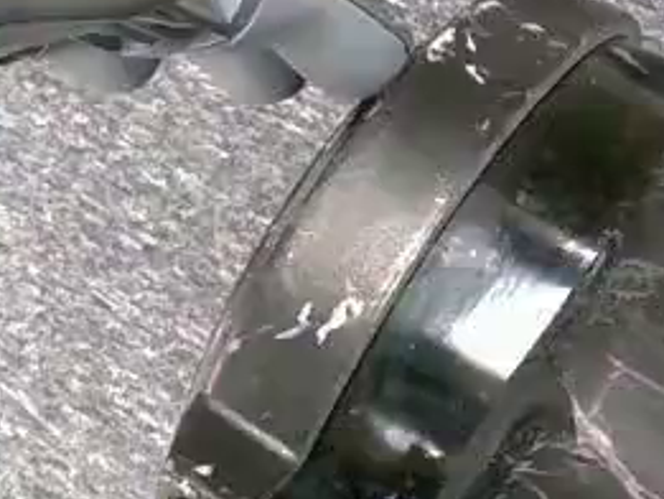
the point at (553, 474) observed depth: 10.9 cm
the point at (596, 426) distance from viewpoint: 11.2 cm
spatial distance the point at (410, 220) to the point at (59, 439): 57.5 cm
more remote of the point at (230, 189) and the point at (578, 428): The point at (230, 189)
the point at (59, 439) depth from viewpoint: 67.1 cm
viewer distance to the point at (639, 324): 11.8 cm
